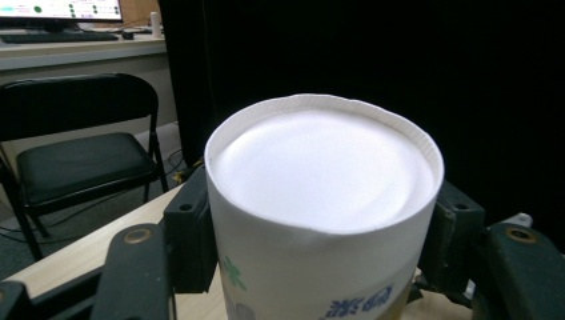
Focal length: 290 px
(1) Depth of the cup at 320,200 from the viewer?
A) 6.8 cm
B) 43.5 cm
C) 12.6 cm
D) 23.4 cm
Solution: A) 6.8 cm
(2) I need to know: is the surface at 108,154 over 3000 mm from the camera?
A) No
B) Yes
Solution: A) No
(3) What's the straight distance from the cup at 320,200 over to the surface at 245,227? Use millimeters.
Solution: 18 mm
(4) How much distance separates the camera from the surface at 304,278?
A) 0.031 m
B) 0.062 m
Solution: B) 0.062 m
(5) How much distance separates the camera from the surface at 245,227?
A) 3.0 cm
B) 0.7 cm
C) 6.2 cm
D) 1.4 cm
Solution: C) 6.2 cm
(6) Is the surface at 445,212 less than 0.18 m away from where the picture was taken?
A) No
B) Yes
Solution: B) Yes
